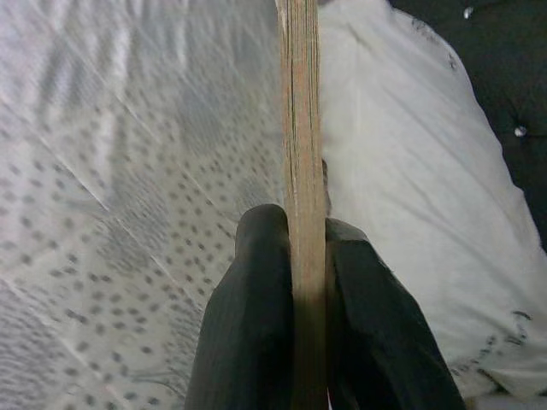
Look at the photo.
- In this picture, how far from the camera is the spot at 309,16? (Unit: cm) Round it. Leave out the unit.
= 10
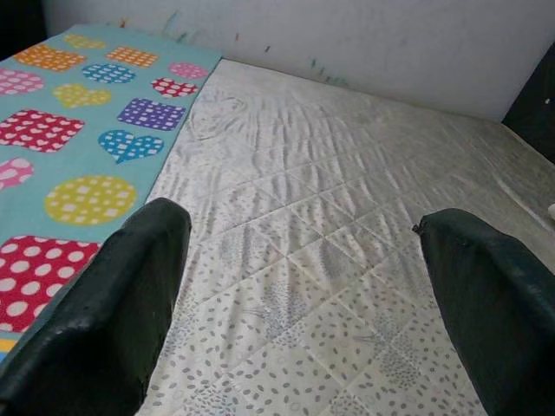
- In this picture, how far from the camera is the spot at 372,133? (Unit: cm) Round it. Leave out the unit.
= 108
